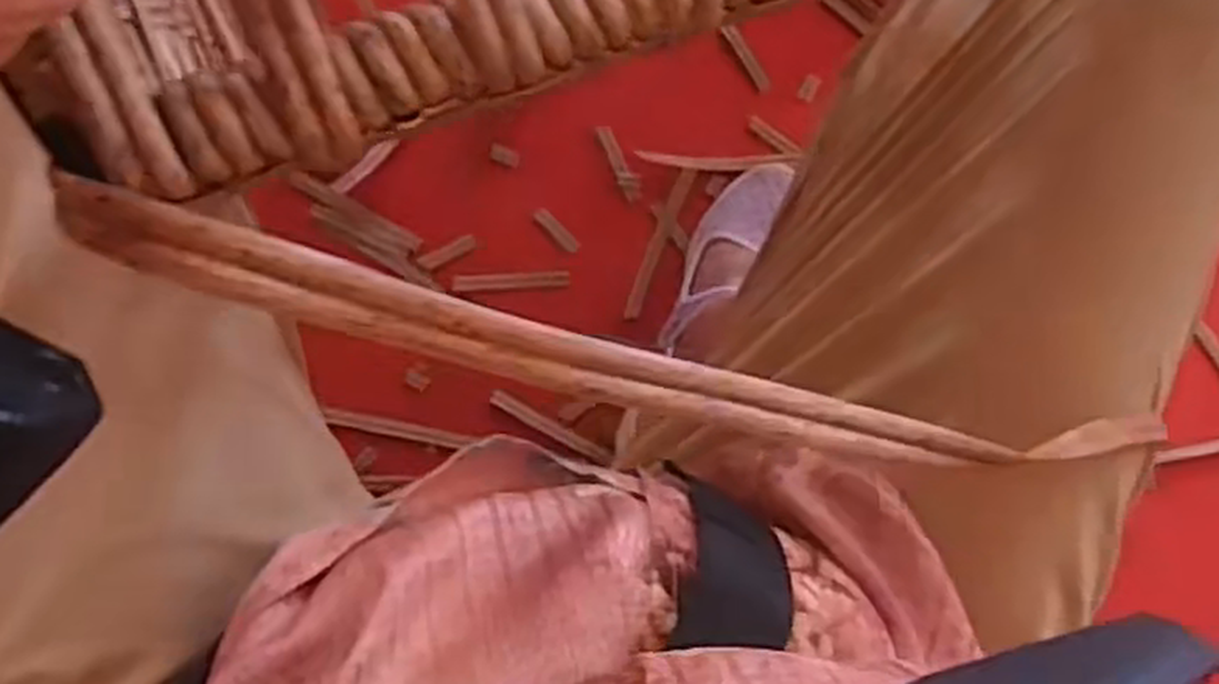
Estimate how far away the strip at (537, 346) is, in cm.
23.0
